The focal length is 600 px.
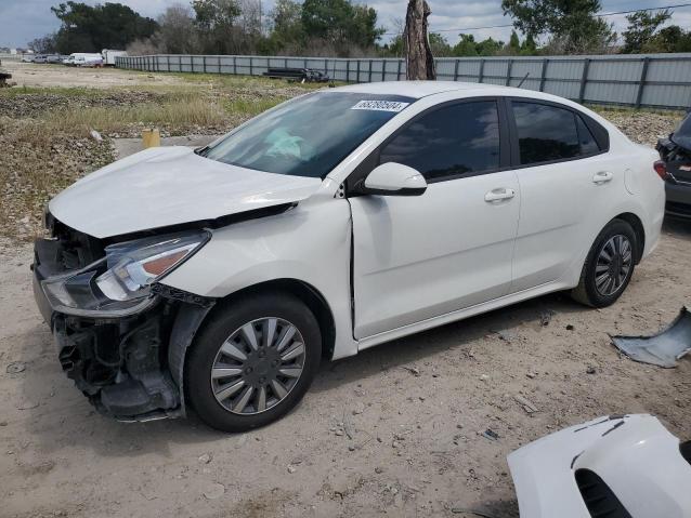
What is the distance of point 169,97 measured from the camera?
18.6 meters

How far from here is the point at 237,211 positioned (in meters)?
2.83

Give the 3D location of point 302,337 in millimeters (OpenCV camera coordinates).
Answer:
(-223, 411, 3114)

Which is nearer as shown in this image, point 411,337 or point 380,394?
point 380,394

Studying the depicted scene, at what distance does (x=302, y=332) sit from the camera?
3104mm

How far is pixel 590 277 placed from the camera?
15.0 feet

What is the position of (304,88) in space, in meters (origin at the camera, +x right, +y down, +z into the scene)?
(-2.42, -10.21, 35.71)

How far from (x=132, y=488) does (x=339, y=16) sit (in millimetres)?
74124

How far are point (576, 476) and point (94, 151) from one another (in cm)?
914

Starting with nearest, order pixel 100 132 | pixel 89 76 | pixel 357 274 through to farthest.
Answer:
pixel 357 274 → pixel 100 132 → pixel 89 76

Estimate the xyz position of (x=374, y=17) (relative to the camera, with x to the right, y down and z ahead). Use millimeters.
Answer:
(3480, -29296, 72599)

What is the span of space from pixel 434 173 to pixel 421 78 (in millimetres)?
7006

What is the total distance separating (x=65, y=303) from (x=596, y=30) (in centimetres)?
5166

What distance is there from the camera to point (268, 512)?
2.63 meters

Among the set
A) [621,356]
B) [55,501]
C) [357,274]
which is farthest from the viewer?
[621,356]

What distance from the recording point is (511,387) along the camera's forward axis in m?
3.67

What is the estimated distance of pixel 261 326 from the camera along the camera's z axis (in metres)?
2.97

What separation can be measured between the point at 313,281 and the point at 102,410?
1179 millimetres

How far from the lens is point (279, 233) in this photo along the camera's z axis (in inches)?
117

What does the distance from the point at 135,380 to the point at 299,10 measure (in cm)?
8342

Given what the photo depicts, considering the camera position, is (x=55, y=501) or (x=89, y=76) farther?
(x=89, y=76)

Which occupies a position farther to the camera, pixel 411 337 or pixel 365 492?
pixel 411 337

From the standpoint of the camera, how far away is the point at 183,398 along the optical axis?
2.86 meters
